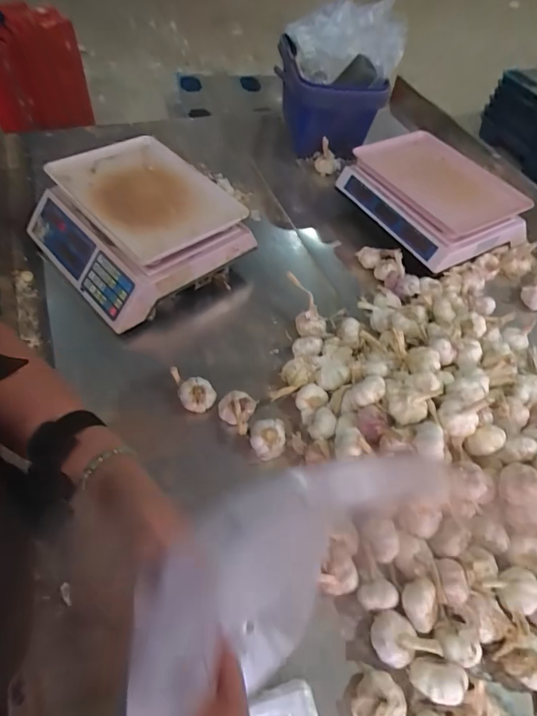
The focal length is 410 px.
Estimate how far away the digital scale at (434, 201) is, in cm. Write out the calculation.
Opposite edges: (361, 146), (511, 245)
Real size ≈ 40.1 cm
Size in pixels = sqrt((511 - 361)^2 + (245 - 146)^2) = 180 px
Distance from the camera = focal length * real size / size in pixels = 410 * 40.1 / 180 = 91.3 cm
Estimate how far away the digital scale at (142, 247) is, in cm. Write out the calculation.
Opposite edges: (81, 153), (200, 285)
Real size ≈ 33.8 cm
Size in pixels = sqrt((200 - 81)^2 + (285 - 153)^2) = 178 px
Distance from the camera = focal length * real size / size in pixels = 410 * 33.8 / 178 = 77.9 cm
